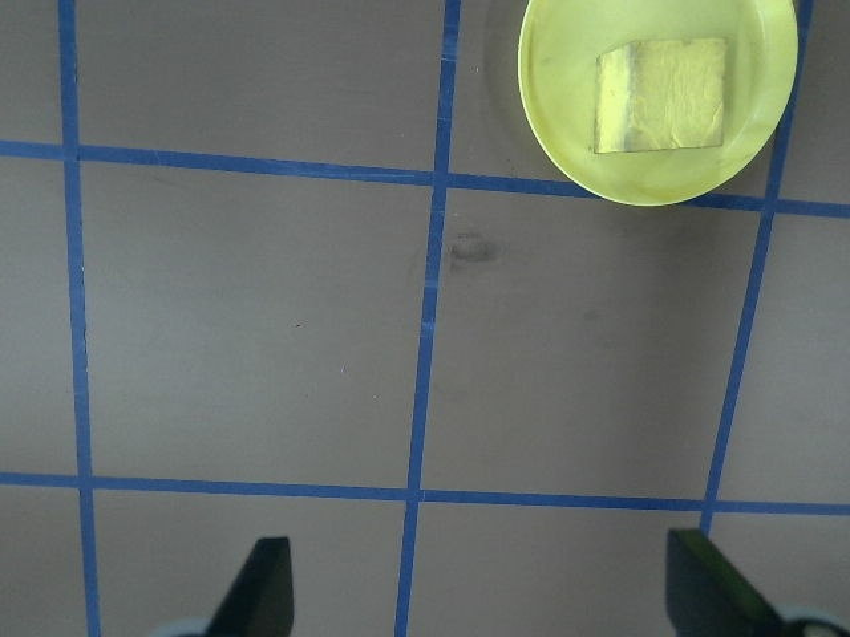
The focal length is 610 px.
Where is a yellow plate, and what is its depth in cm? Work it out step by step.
Position in the image: (565, 33)
Endpoints: (523, 102), (785, 102)
Size in the image = 785 - 523 = 262 px
Real size ≈ 17.5 cm
Depth = focal length × real size / size in the image = 610 × 17.5 / 262 = 40.7 cm
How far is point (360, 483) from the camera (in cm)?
47.0
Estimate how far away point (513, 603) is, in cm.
50.4
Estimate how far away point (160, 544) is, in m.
0.473
